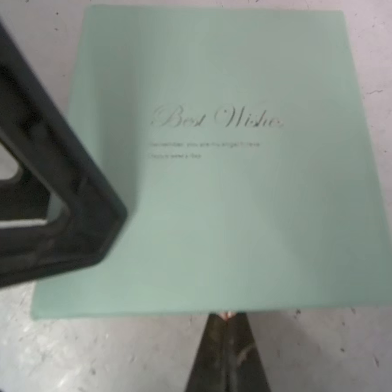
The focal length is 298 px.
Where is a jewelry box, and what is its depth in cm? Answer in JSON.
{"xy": [216, 188], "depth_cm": 8.7}
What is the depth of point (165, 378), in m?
0.10
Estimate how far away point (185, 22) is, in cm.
11.3
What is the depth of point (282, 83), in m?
0.11
